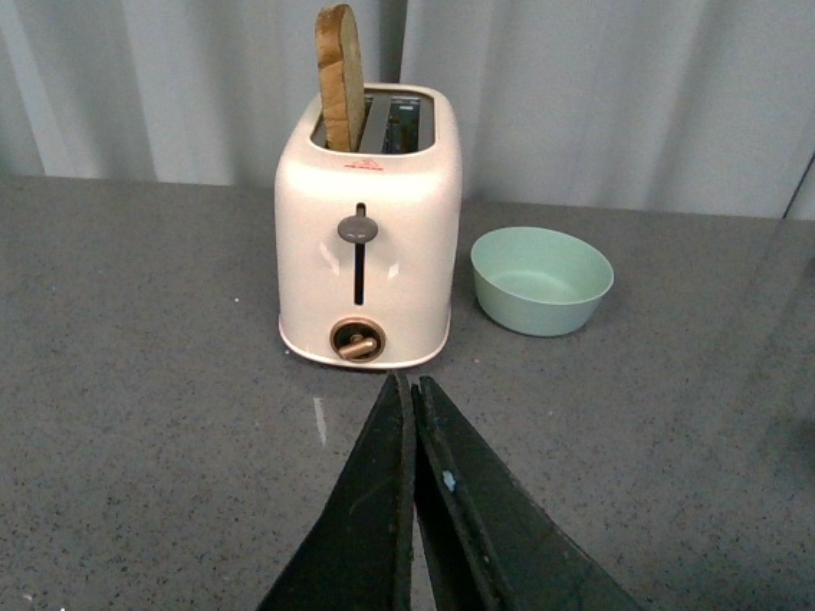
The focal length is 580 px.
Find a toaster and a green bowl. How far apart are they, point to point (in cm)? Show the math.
Toaster: pixel (365, 219), depth ≈ 34.2 cm
Green bowl: pixel (542, 279), depth ≈ 54.8 cm
Offset across the image ≈ 17.7 cm
Depth offset = 54.8 - 34.2 = 20.6 cm
Total distance = √(offset across the image² + depth offset²) = √(17.7² + 20.6²) = 27.2 cm
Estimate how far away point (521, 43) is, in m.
0.596
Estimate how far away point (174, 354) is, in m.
0.457
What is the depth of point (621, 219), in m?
0.677
